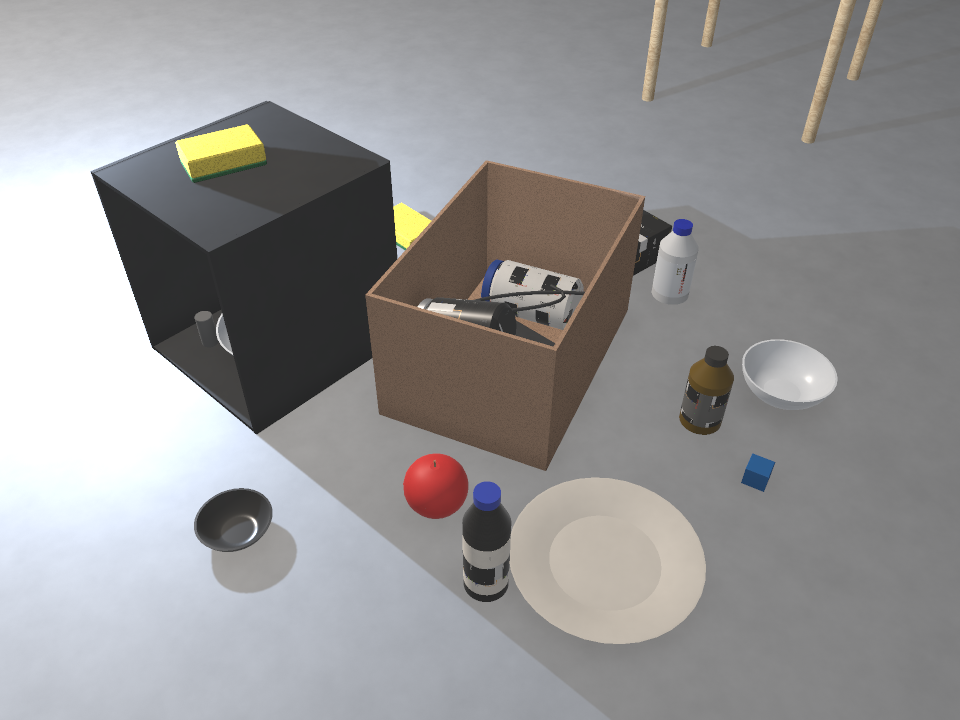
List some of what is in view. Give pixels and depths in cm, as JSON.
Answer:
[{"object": "bottle", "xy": [486, 544], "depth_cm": 91.7}]

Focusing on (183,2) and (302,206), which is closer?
(302,206)

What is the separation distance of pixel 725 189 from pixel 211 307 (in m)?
1.017

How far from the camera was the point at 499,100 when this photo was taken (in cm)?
198.0

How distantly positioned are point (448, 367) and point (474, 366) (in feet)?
0.133

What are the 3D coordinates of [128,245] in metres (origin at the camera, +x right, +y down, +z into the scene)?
(-0.504, -0.164, 1.204)

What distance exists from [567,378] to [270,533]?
1.411 ft

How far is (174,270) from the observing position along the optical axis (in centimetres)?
128.4

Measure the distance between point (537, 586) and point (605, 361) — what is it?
16.89 inches

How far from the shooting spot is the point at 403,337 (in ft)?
3.591

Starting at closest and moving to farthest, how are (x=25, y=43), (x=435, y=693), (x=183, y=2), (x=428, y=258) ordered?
1. (x=435, y=693)
2. (x=428, y=258)
3. (x=25, y=43)
4. (x=183, y=2)

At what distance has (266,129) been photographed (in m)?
1.206

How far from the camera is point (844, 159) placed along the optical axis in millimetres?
1777

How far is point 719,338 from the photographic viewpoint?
1.349m

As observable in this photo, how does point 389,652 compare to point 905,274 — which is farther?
point 905,274

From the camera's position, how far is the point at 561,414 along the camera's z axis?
113.2cm

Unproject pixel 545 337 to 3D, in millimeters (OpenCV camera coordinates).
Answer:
(105, -36, 1345)

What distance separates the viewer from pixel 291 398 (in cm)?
121.2
